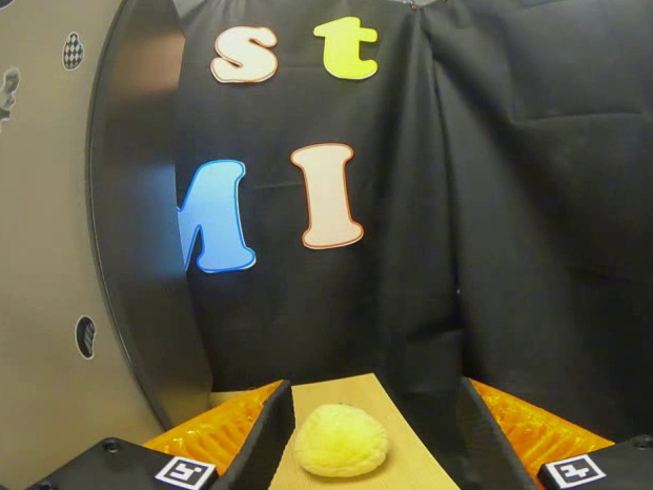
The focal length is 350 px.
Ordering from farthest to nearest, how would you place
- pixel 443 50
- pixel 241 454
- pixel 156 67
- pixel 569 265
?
pixel 443 50, pixel 569 265, pixel 156 67, pixel 241 454

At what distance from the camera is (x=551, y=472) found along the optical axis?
53 millimetres

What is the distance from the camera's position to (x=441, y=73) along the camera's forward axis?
834mm

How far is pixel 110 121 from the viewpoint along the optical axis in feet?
0.965

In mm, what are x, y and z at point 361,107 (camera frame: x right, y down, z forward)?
(89, -448, 895)

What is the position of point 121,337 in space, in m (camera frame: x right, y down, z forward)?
(-0.232, 0.112, 0.313)

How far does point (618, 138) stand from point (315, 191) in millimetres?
745

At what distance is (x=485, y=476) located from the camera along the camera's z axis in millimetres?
82

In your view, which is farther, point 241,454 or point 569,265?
point 569,265

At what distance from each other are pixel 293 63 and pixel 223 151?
1.184 ft

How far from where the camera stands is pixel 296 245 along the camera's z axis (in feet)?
2.839

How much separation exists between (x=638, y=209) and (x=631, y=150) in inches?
5.53

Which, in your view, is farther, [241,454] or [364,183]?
[364,183]

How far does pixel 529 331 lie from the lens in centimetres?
66.8

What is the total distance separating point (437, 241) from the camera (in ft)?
2.830

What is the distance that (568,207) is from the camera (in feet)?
1.908

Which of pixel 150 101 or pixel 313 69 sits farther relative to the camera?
pixel 313 69

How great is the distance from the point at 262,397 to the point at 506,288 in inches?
29.27

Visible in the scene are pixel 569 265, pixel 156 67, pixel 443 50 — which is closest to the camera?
pixel 156 67

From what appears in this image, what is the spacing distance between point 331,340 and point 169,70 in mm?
831

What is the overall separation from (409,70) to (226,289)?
34.80 inches

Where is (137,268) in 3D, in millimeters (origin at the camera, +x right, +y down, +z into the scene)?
(-246, 33, 386)

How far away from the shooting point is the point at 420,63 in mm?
876
